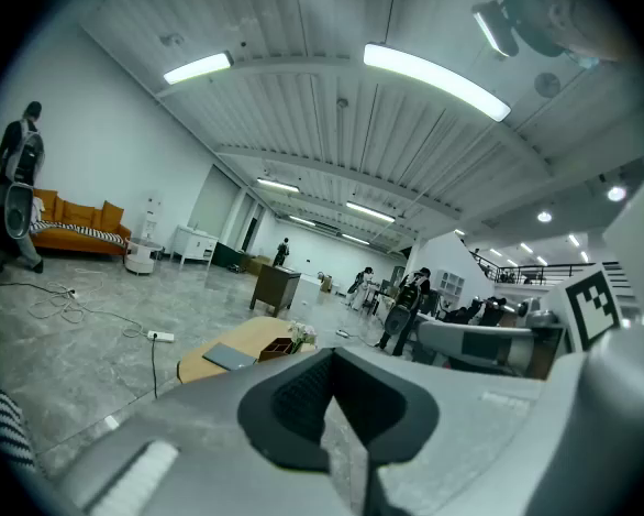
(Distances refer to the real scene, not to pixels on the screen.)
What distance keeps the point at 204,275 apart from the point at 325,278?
3093mm

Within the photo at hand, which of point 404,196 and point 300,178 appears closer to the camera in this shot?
point 404,196

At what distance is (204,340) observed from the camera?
4.014 ft

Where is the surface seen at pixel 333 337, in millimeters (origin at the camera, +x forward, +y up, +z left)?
(2392, -1218, -173)

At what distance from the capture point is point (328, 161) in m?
2.700

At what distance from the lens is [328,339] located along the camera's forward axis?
2.253m

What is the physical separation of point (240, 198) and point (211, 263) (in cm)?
203.6

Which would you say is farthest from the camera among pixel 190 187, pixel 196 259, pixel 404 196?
pixel 196 259

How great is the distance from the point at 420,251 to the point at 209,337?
4655 mm

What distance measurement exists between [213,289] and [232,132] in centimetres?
289.1

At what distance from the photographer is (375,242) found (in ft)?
15.678

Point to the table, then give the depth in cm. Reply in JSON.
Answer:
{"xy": [195, 365], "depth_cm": 49.2}

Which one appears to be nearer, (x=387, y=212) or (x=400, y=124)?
(x=400, y=124)

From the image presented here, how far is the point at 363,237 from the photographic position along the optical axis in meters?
4.782

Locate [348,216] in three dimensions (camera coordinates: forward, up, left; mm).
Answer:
(4615, 1193, -762)

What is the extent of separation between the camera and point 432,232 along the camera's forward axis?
3.522 m

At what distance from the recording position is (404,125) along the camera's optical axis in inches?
58.04

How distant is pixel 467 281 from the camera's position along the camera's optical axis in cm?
395.3
